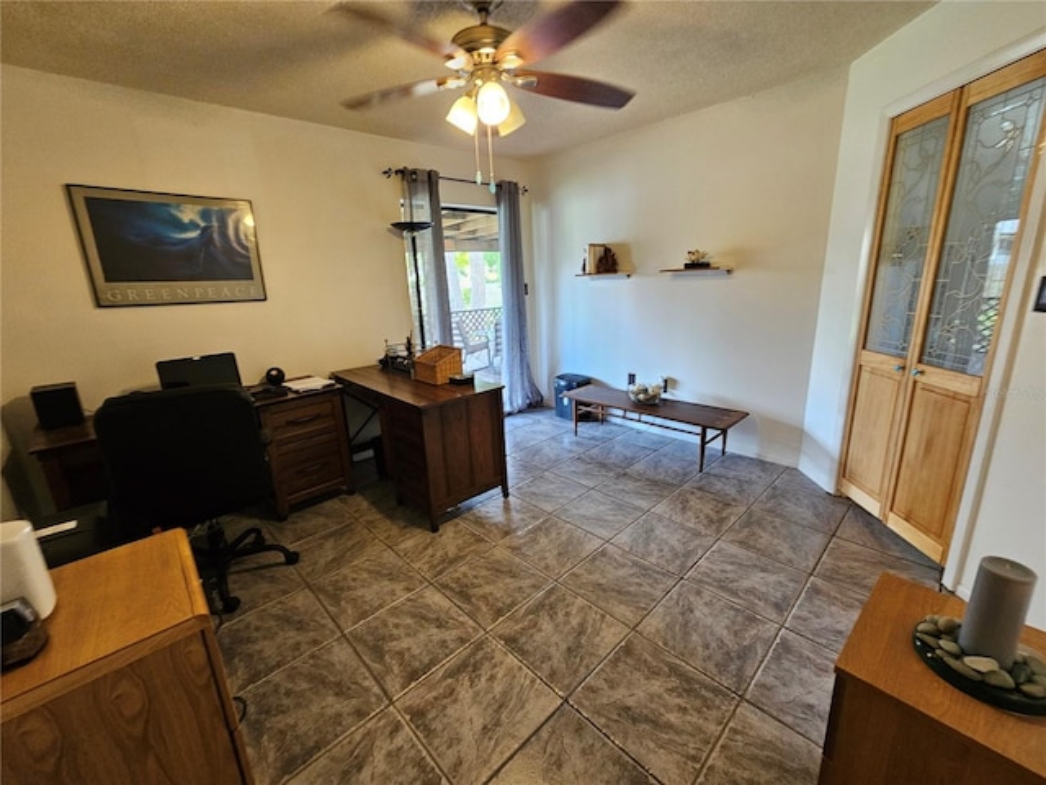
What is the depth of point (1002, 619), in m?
0.830
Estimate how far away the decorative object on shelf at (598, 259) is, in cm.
394.1
